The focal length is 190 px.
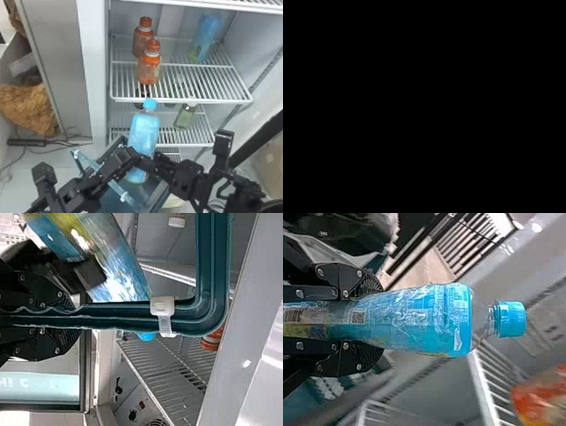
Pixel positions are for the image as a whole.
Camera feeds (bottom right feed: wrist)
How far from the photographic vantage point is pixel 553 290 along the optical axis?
27.7cm

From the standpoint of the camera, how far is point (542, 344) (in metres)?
0.360

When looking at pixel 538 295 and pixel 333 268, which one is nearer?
pixel 333 268

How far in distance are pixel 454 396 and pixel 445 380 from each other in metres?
0.075

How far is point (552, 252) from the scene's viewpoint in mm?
241

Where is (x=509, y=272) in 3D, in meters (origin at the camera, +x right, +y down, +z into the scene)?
(0.120, -0.065, 0.259)

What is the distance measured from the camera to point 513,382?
0.318 metres

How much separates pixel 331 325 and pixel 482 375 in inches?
7.00

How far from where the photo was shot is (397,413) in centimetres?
46.8

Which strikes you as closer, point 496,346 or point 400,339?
point 400,339

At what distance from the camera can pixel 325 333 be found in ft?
0.536

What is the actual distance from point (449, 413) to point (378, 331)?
466mm

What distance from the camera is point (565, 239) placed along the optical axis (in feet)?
0.755

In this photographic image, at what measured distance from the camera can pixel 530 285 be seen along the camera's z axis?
0.890 ft

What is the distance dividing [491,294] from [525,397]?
147 mm

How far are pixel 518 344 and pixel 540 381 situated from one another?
0.130m

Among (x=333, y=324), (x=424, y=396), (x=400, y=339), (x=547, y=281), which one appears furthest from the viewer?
(x=424, y=396)

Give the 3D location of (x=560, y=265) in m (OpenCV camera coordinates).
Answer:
(0.191, -0.077, 0.251)

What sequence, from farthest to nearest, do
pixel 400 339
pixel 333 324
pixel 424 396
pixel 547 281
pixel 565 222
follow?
pixel 424 396 > pixel 547 281 > pixel 565 222 > pixel 333 324 > pixel 400 339

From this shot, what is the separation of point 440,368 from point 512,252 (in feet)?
0.826

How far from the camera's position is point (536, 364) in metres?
0.403

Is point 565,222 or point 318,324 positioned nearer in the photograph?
point 318,324

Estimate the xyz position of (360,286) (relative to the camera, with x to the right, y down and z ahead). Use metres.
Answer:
(-0.051, -0.026, 0.159)
